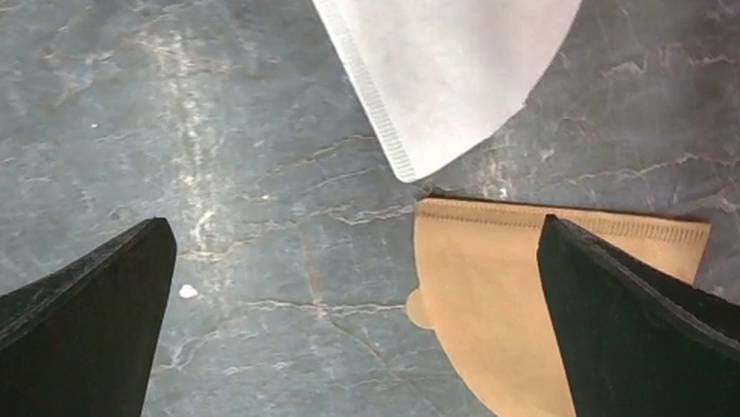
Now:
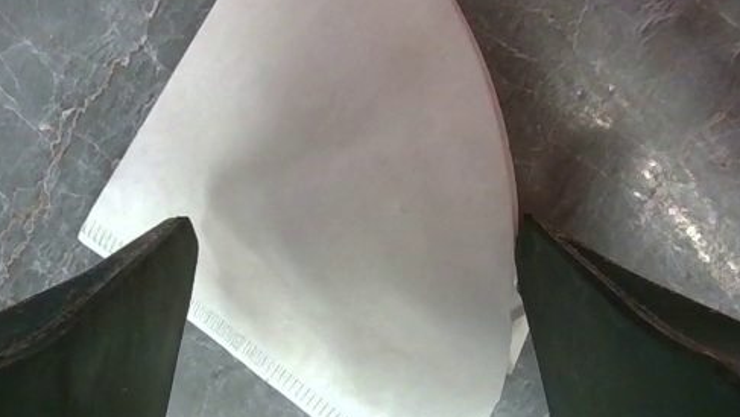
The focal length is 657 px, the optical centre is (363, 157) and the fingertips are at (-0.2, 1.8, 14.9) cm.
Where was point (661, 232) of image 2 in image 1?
[611, 86]
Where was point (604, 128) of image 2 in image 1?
[622, 13]
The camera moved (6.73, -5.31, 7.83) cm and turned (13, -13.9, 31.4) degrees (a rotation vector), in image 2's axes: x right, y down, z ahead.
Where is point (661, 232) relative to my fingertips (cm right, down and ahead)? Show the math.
Same point in image 1: (611, 86)
Lens distortion: small
Corrected for the turn = (611, 86) rotated by (-13, 13.9, -31.4) degrees = (756, 53)
Shift in y = 53 - 232 = -179 px
Pixels from centre = 53 - 157 = -104 px
Depth = (focal length * move down - pixels from centre * move ahead) / shift = (657 * (-5.31) - (-104) * 7.83) / (-179) = (-3488.67 - (-814.32)) / (-179) = -2674.35 / (-179) = 14.9 cm
Right of the camera = (x - centre x) * depth / focal length = (661 - 363) * 14.9 / 657 = 6.8 cm
Down from the camera = (y - centre y) * depth / focal length = (232 - 157) * 14.9 / 657 = 1.7 cm
From the fingertips = (right, down, depth) - fingertips = (6.8, 1.7, 14.9) - (-0.2, 1.8, 14.9) = (7.0, -0.1, 0.0) cm
Between the fingers? no
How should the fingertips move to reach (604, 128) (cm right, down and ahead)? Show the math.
Same point in image 1: (622, 13)
Lens distortion: small
Corrected for the turn = (622, 13) rotated by (-13, 13.9, -31.4) degrees = (716, -15)
Shift in y = -15 - 128 = -143 px
Pixels from centre = -15 - 157 = -172 px
Depth = (focal length * move down - pixels from centre * move ahead) / shift = (657 * (-5.31) - (-172) * 7.83) / (-143) = (-3488.67 - (-1346.76)) / (-143) = -2141.91 / (-143) = 15.0 cm
Right of the camera = (x - centre x) * depth / focal length = (604 - 363) * 15.0 / 657 = 5.5 cm
Down from the camera = (y - centre y) * depth / focal length = (128 - 157) * 15.0 / 657 = -0.7 cm
From the fingertips = (right, down, depth) - fingertips = (5.5, -0.7, 15.0) - (-0.2, 1.8, 14.9) = (5.7, -2.5, 0.1) cm
Between the fingers? no
